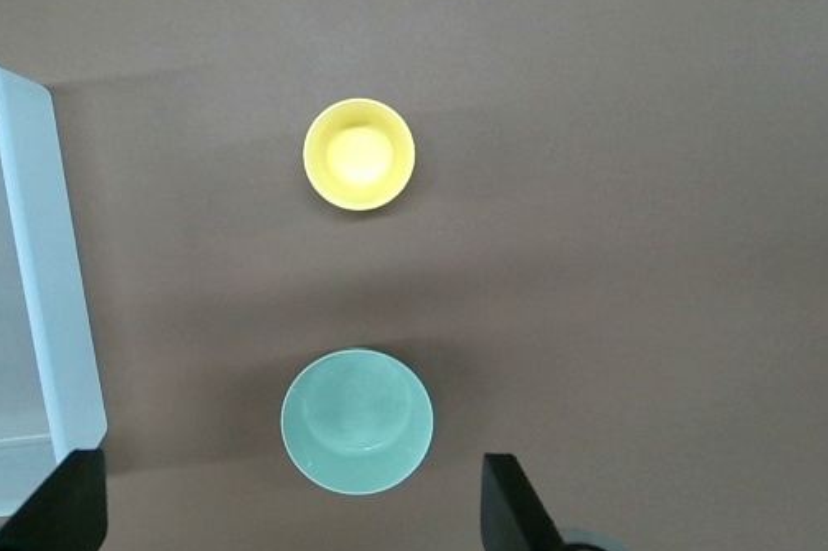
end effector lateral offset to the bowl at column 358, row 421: 1.1 in to the right
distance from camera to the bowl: 21.8 in
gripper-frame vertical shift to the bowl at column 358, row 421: 5.7 in down
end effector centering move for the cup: 1.1 in to the right, then 3.4 in up
